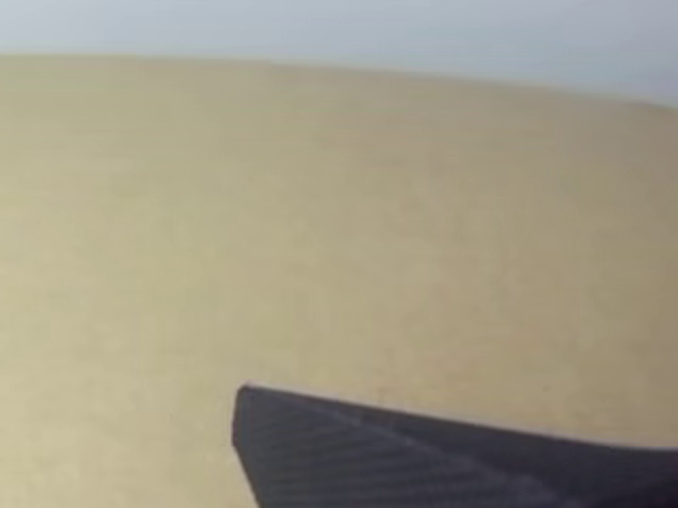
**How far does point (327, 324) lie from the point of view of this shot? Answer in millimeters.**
319 mm

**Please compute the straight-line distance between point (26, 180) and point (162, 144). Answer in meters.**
0.09 m

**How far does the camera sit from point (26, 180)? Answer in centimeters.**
38 cm

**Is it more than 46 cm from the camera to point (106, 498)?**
nope

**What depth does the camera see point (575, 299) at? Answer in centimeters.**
36 cm

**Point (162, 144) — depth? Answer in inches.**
17 in

